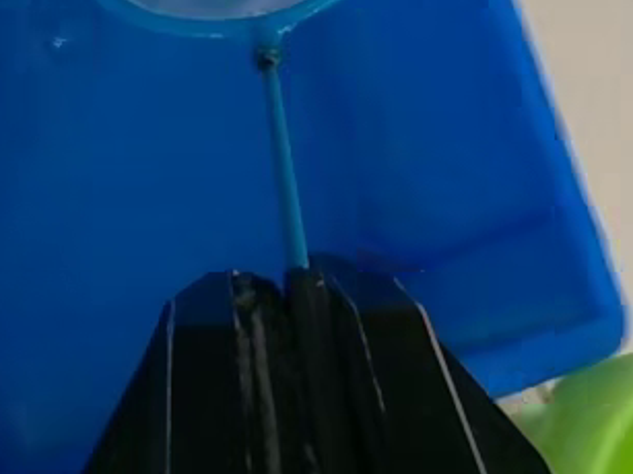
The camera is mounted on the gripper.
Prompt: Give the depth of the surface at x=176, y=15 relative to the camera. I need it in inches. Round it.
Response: 7 in.

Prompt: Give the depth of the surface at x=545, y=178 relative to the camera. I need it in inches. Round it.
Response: 9 in.

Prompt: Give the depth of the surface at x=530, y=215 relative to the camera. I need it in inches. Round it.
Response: 9 in.

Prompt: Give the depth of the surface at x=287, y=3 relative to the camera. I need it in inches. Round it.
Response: 7 in.

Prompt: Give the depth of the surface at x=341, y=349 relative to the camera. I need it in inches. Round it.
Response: 3 in.

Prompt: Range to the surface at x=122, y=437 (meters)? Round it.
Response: 0.06 m.

